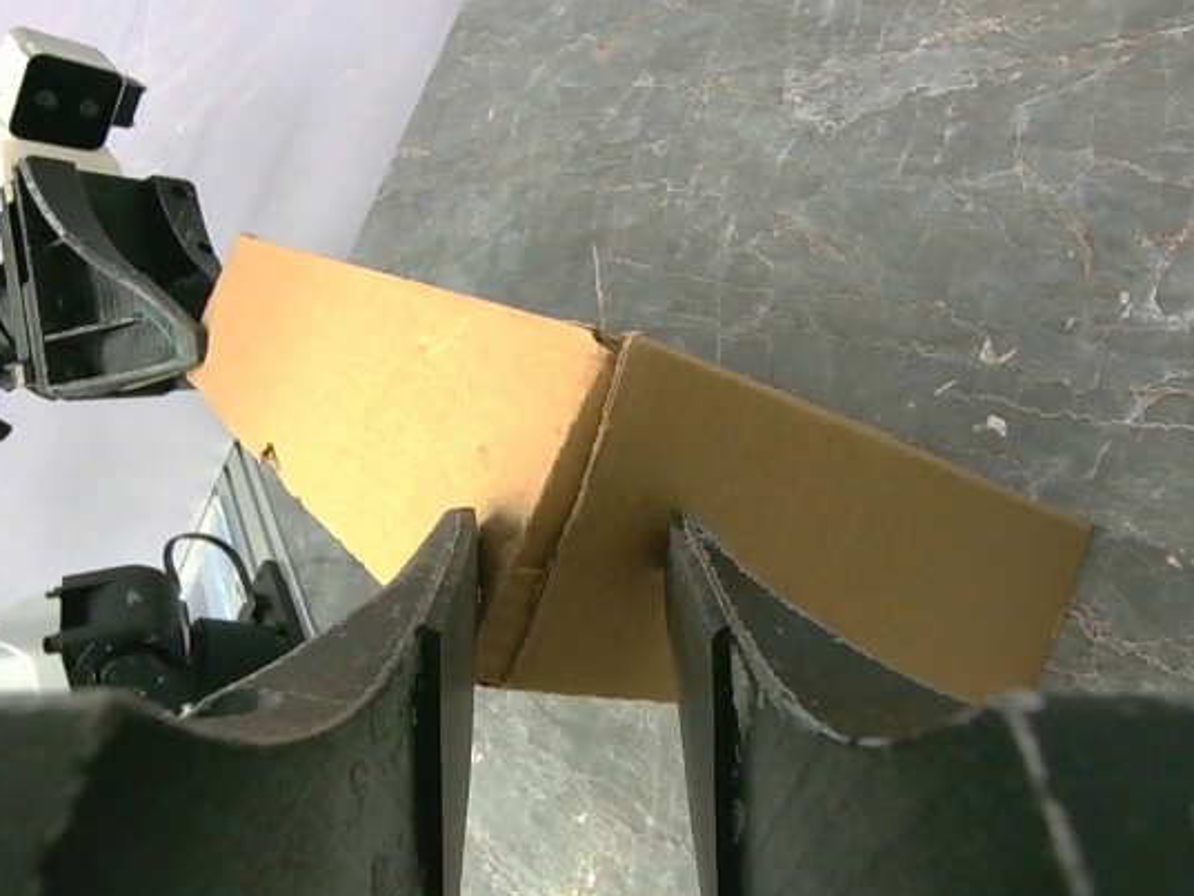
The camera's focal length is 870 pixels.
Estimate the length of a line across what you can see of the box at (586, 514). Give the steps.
Real size: about 24.9 cm
Edge pixels: (228, 426), (1054, 631)
Size in pixels = sqrt((1054 - 228)^2 + (631 - 426)^2) = 851 px
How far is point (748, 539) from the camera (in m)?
0.160
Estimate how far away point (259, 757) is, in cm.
4.6
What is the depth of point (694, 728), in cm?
12.2
